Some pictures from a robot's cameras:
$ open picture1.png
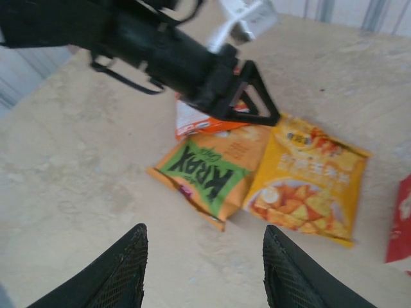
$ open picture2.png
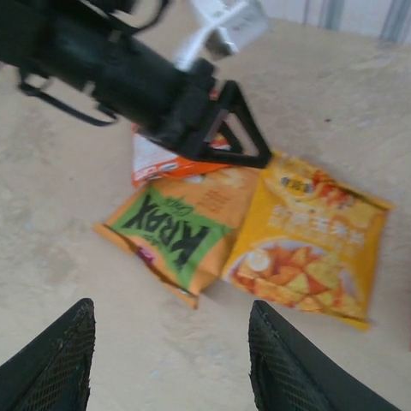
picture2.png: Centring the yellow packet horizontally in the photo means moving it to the left.
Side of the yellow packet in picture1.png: right.
